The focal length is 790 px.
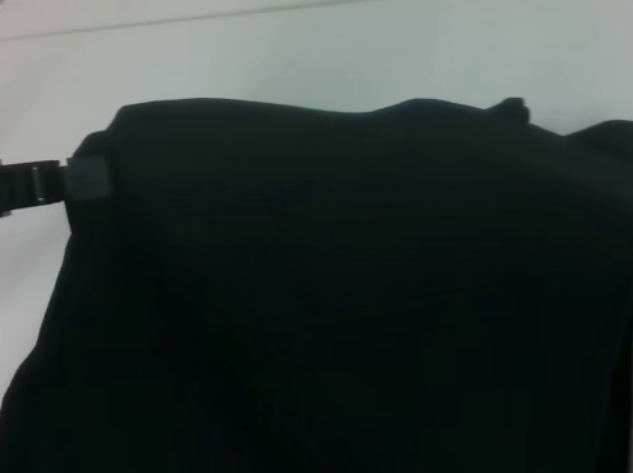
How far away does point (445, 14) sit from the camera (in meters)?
0.407

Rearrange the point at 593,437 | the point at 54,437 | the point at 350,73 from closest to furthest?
the point at 593,437 → the point at 54,437 → the point at 350,73

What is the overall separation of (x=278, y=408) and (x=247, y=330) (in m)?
0.038

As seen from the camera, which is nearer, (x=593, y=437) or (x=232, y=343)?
(x=593, y=437)

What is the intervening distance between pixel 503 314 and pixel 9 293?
0.306 metres

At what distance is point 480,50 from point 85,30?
39.2 cm

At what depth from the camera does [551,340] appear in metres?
0.264

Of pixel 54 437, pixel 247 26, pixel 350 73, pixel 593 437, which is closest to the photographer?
pixel 593 437

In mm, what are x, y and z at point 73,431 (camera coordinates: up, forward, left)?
(-80, 328, 99)

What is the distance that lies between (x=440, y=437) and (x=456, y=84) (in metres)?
0.177

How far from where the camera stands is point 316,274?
313 mm

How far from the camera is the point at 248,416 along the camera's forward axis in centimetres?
30.2

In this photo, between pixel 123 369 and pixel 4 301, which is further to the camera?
pixel 4 301

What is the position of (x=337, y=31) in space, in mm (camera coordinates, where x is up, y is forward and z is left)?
(116, 451, -12)

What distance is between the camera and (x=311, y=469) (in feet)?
0.916

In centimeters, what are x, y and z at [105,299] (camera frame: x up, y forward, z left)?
(-2.7, 34.8, 9.2)

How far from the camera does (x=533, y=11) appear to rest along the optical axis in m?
0.372

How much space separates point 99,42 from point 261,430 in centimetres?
42.4

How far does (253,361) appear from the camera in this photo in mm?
313

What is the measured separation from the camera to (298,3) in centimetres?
49.6

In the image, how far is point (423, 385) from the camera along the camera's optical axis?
0.276m

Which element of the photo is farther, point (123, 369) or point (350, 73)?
point (350, 73)

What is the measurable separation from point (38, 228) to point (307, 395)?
10.54 inches
